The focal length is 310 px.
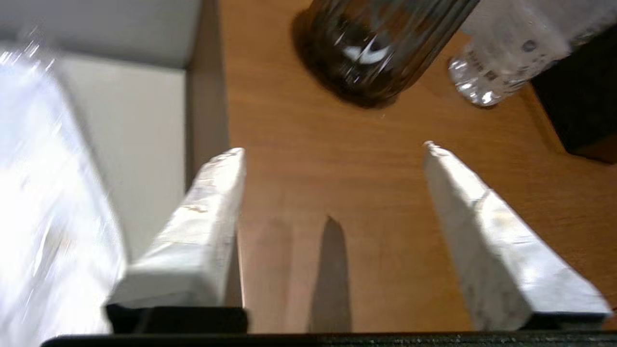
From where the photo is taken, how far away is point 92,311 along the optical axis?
0.18 metres
